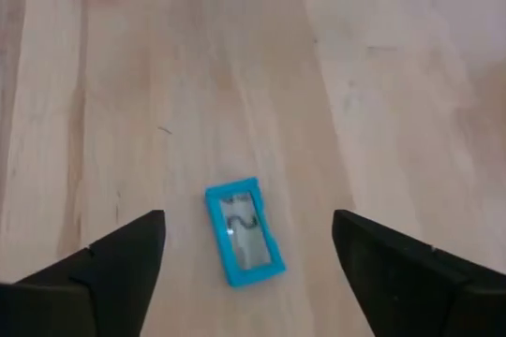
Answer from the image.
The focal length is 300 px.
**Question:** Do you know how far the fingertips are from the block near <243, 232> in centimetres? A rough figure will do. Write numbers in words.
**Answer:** nine centimetres

